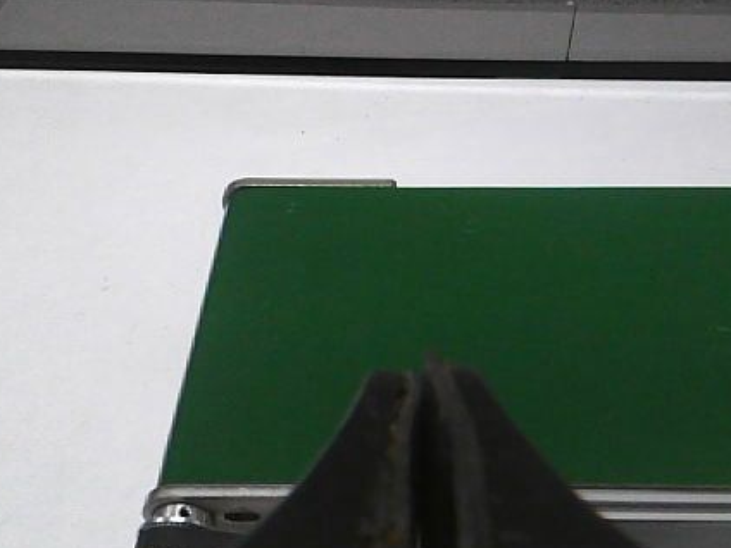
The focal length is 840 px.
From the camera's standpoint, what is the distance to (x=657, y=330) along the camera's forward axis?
33.0cm

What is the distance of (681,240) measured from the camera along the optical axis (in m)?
0.361

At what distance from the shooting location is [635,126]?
525mm

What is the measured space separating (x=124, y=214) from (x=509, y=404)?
0.272m

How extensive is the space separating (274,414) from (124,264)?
0.184 m

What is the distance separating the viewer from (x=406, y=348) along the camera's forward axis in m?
0.330

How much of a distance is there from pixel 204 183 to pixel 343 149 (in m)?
0.087

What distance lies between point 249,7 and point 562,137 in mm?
219

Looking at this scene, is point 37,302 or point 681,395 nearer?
point 681,395

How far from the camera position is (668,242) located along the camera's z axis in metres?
0.362

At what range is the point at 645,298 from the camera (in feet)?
1.119

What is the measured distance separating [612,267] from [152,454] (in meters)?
0.216

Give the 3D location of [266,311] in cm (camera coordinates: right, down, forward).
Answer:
(-4.0, 1.5, 34.7)

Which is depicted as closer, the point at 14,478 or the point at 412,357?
the point at 412,357

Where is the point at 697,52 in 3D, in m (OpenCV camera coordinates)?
(0.221, -0.148, 0.547)

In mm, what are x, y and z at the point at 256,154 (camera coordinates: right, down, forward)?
(-67, -74, 521)

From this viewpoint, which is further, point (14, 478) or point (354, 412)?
point (14, 478)

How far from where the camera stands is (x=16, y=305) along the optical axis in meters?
0.444

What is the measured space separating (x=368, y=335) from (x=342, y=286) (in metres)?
0.028

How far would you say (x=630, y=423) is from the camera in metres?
0.302

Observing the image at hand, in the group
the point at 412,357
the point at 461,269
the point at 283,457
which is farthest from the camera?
the point at 461,269

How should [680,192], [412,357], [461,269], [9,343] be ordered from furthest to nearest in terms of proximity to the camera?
[9,343] → [680,192] → [461,269] → [412,357]

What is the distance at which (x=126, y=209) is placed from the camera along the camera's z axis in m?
0.490
